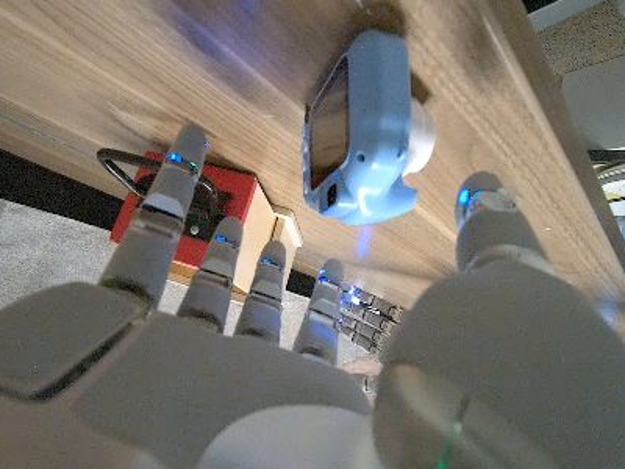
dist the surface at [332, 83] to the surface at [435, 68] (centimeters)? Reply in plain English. The surface at [435, 68] lies at a distance from the surface at [332, 83] of about 4.3 cm.
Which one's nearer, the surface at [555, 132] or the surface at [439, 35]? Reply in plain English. Of the surface at [555, 132] and the surface at [439, 35], the lower depth value goes to the surface at [439, 35].
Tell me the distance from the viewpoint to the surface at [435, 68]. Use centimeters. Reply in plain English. The surface at [435, 68] lies at roughly 14.6 cm from the camera.
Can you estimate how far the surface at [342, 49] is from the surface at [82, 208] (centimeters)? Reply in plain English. The distance separating the surface at [82, 208] and the surface at [342, 49] is roughly 64.3 cm.
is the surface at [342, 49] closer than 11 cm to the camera No
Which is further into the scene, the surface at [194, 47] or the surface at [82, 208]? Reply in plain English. Ranking the surface at [194, 47] and the surface at [82, 208] by depth, the farther comes out as the surface at [82, 208].
